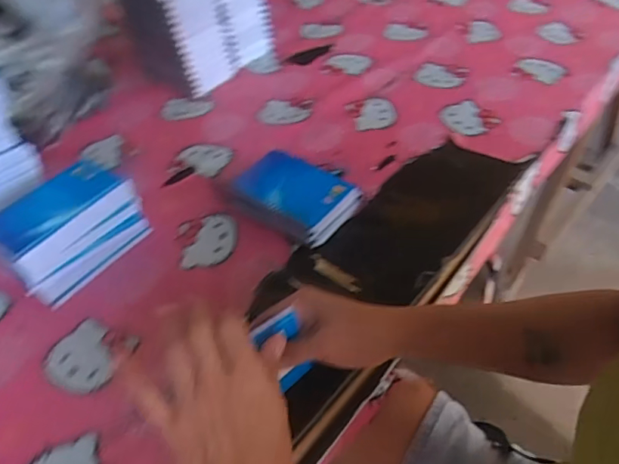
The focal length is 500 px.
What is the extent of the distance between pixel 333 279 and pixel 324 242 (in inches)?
1.94

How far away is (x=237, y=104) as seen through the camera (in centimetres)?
80.2

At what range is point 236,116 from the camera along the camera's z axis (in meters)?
0.779

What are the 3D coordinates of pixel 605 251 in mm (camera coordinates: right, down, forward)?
(1007, 66, 1641)

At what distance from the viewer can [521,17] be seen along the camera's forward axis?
3.139 ft

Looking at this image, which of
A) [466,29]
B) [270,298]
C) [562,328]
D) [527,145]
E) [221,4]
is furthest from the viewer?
[466,29]

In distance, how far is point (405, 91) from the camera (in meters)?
0.781

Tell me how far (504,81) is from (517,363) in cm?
52.4

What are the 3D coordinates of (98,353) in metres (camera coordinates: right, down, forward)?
(-0.206, 0.119, 0.503)

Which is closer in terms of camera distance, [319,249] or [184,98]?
[319,249]

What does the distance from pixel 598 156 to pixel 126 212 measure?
1.828 m

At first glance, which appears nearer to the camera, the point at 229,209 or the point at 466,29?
the point at 229,209

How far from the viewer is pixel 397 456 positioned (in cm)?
50.5

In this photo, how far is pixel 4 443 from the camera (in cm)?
44.6

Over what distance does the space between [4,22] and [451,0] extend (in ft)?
2.657

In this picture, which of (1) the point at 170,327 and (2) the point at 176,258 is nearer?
(1) the point at 170,327

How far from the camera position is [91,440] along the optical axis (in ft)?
1.449

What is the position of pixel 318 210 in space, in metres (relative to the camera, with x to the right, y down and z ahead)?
(0.010, -0.024, 0.563)

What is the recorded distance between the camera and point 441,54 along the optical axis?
0.860 metres

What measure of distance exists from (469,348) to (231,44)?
639mm

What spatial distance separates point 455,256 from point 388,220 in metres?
0.090

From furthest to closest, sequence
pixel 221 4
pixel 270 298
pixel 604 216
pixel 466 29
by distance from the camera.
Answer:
1. pixel 604 216
2. pixel 466 29
3. pixel 221 4
4. pixel 270 298

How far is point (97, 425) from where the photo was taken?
1.474 feet
